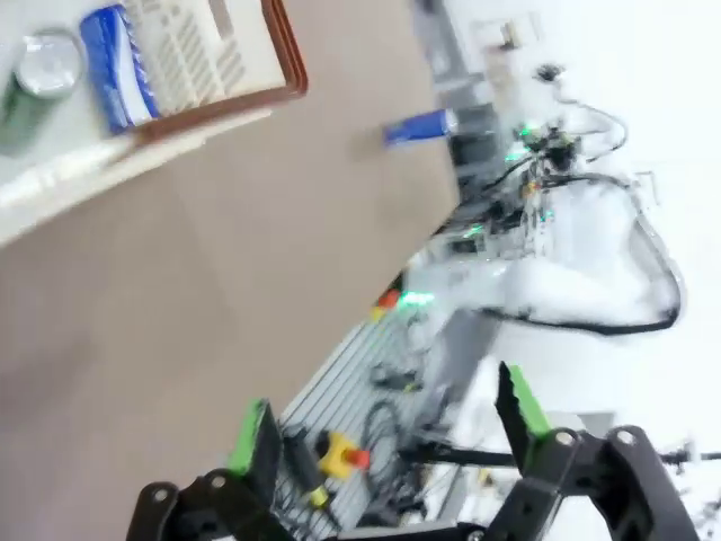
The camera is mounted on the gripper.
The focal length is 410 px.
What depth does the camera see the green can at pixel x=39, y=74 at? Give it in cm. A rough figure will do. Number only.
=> 17
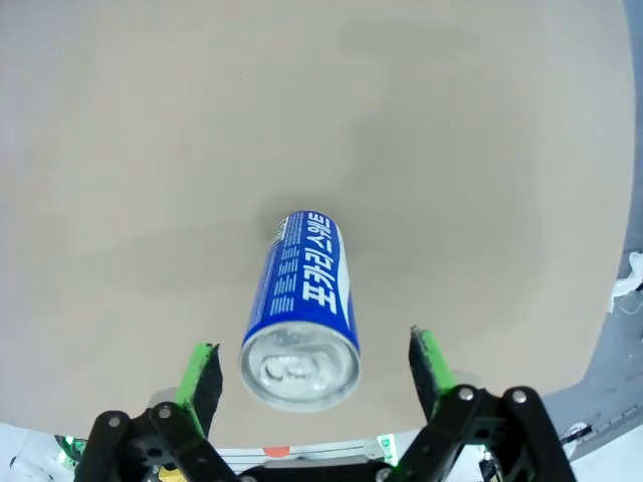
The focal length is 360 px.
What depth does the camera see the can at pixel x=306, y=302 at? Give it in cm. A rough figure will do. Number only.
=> 14
